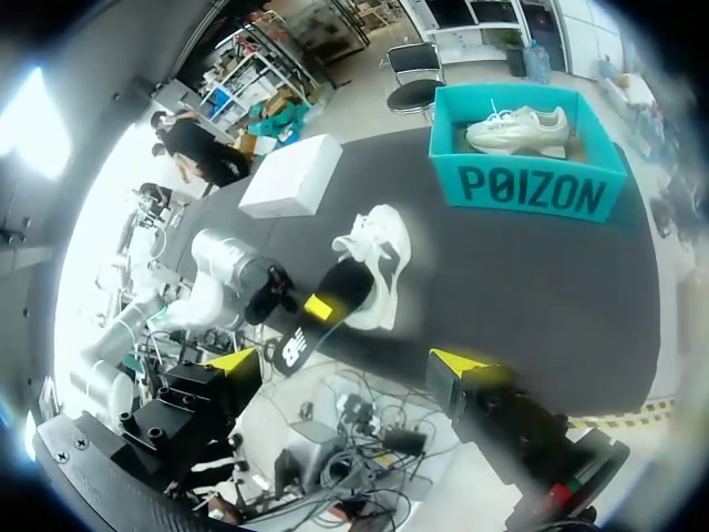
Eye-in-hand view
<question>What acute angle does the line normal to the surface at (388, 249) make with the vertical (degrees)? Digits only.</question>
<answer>55</answer>
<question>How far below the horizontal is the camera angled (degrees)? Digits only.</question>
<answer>52</answer>
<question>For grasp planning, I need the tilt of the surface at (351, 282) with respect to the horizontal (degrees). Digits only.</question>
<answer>31</answer>
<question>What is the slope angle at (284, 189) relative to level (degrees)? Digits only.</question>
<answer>1</answer>
